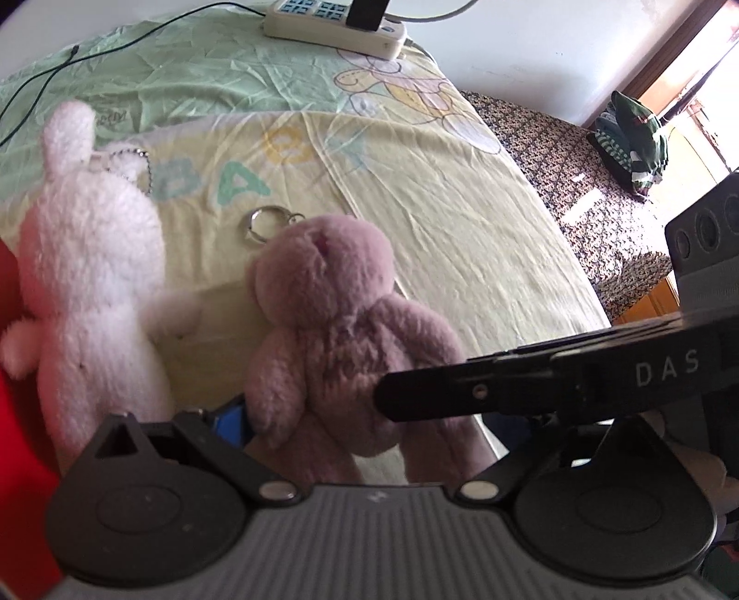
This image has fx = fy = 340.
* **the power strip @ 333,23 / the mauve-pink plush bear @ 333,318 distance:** 35.1 centimeters
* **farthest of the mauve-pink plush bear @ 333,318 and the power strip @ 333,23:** the power strip
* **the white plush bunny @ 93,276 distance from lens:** 9.4 centimeters
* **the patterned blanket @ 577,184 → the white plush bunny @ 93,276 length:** 77.1 centimeters
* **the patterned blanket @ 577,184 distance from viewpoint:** 60.9 centimeters
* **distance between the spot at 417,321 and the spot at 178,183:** 17.5 centimeters
